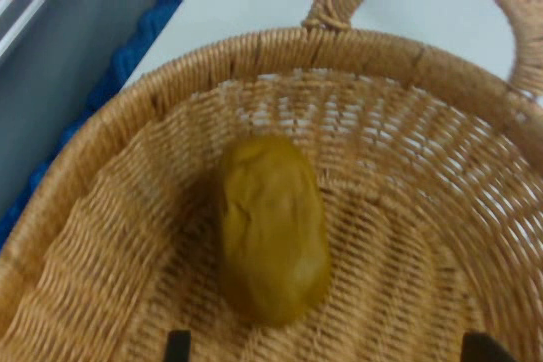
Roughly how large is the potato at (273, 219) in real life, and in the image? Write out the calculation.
Real span: about 9.0 cm
Opposite edges: (272, 135), (276, 327)
Apparent span = sqrt((276 - 272)^2 + (327 - 135)^2) = 192 px
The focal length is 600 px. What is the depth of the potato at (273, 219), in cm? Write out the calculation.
Distance = focal length * real span / apparent span = 600 * 9.0 / 192 = 28.1 cm
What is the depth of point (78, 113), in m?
0.690
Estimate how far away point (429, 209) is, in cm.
32.2
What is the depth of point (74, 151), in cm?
25.9
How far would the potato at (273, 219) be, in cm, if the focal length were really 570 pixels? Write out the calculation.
Distance = focal length * real span / apparent span = 570 * 9.0 / 192 = 26.7 cm
